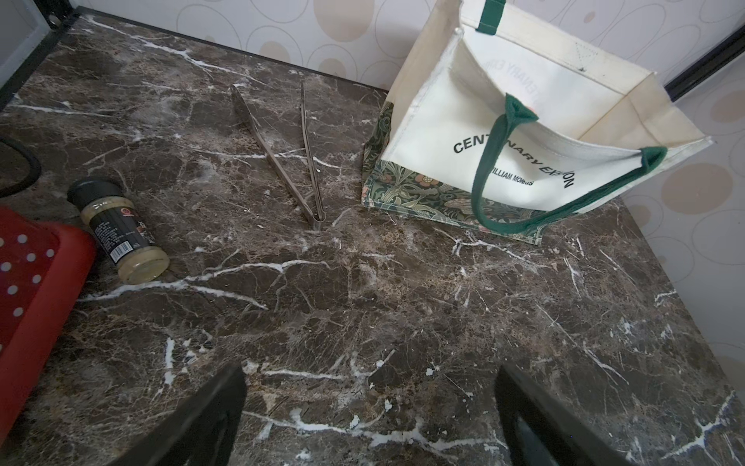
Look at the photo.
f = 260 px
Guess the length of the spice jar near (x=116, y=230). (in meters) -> 0.113
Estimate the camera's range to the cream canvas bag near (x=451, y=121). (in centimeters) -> 28.4
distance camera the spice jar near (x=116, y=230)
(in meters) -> 0.247
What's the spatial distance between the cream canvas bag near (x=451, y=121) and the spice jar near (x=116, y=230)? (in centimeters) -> 34.8
